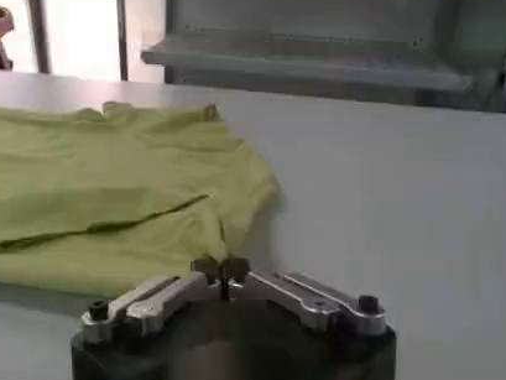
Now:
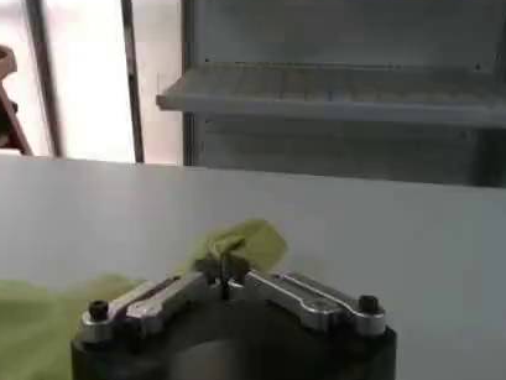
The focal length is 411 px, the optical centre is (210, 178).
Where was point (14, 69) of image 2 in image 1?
[11, 28]
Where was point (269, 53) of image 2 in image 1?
[241, 23]
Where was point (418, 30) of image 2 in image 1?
[368, 8]
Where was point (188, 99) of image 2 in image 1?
[169, 55]
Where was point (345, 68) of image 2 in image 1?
[306, 39]
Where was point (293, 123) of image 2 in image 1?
[261, 85]
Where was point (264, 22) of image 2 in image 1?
out of view
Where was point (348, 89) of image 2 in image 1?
[303, 54]
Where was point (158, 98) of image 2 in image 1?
[143, 53]
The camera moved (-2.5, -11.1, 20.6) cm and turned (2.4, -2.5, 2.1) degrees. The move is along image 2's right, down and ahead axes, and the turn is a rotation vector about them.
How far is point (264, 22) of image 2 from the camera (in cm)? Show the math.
Same point in image 1: out of view, so can't triangulate
Estimated depth ≈ 123.1 cm
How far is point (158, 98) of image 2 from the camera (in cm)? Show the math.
Same point in image 1: (143, 53)
Lens distortion: small
With the camera's turn undone = (143, 53) rotated by (-2.4, 2.5, -2.1) degrees = (158, 74)
Parallax in y = 74 - 98 = -24 px
Pixels from centre = 74 - 178 = -104 px
Depth = (focal length × move down - pixels from centre × move ahead) / parallax = (411 × (-11.1) - (-104) × 20.6) / (-24) = (-4562.1 - (-2142.4)) / (-24) = -2419.7 / (-24) = 100.8 cm
